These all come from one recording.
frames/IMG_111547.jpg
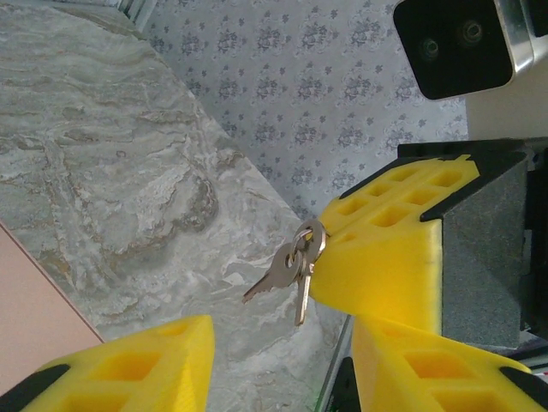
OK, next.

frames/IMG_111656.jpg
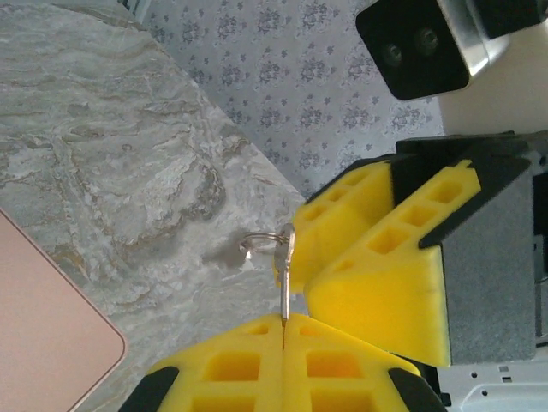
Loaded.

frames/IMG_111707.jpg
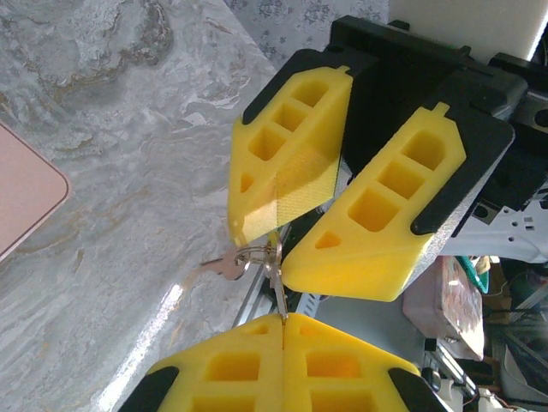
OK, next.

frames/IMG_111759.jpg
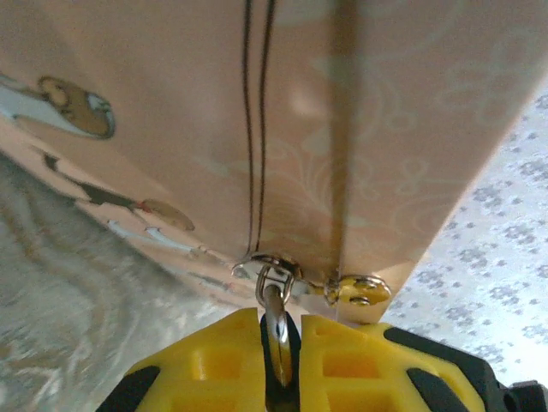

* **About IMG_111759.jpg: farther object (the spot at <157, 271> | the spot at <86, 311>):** the spot at <157, 271>
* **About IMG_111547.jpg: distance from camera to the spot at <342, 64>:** 57.7 centimetres
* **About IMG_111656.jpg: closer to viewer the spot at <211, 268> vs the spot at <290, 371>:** the spot at <290, 371>
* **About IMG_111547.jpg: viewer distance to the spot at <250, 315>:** 46.7 centimetres
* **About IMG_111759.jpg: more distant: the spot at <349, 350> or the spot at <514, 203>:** the spot at <514, 203>
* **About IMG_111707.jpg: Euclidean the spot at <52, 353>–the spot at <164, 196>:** 19.0 centimetres
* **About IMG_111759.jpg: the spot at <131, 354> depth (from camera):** 13.6 centimetres
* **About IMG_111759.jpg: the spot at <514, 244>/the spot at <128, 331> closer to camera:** the spot at <128, 331>
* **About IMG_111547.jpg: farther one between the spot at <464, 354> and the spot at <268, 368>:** the spot at <268, 368>
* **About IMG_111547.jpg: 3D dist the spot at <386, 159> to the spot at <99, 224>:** 47.6 centimetres
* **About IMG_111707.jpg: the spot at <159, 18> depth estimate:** 46.0 centimetres
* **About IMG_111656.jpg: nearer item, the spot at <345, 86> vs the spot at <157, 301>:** the spot at <157, 301>
